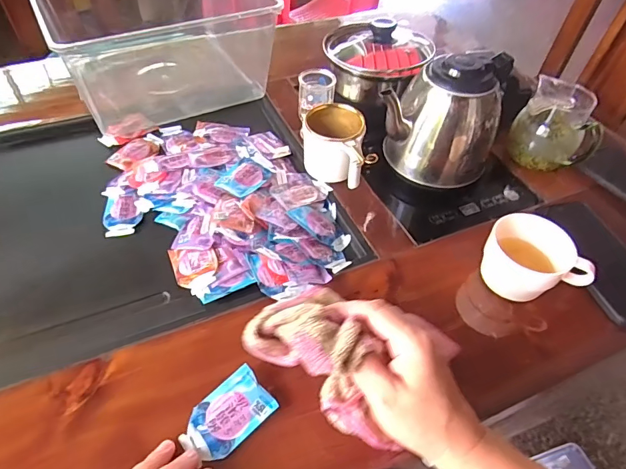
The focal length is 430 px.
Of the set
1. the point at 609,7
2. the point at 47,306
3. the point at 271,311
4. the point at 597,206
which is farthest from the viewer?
the point at 609,7

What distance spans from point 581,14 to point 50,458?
154.6 centimetres

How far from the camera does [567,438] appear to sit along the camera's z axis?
1082 mm

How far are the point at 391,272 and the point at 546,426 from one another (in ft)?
2.947

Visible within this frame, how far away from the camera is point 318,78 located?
57.9 cm

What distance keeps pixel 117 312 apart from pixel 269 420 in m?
0.204

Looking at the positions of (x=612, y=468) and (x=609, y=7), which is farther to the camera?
(x=609, y=7)

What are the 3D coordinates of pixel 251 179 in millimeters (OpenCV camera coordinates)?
(-76, -68, 528)

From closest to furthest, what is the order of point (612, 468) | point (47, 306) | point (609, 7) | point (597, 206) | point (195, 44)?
point (47, 306) < point (597, 206) < point (195, 44) < point (612, 468) < point (609, 7)

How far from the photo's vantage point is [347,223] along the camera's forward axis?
0.526 meters

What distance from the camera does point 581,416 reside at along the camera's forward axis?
110.4 centimetres

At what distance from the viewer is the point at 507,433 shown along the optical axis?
107.6 cm

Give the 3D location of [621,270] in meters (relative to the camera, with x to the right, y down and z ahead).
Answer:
(0.377, 0.044, 0.541)

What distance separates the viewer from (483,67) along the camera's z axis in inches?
19.41

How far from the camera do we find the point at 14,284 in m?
0.452

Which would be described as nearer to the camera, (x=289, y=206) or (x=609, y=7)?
(x=289, y=206)

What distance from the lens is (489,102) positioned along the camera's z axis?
0.507 meters

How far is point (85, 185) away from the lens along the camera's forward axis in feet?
2.220

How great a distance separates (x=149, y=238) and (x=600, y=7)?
1.369m

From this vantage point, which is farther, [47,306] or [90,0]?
[90,0]

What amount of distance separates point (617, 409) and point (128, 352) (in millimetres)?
1239

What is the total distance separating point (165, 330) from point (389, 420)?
0.237 m

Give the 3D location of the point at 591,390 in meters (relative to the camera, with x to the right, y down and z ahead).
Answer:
(0.713, 0.399, 1.130)
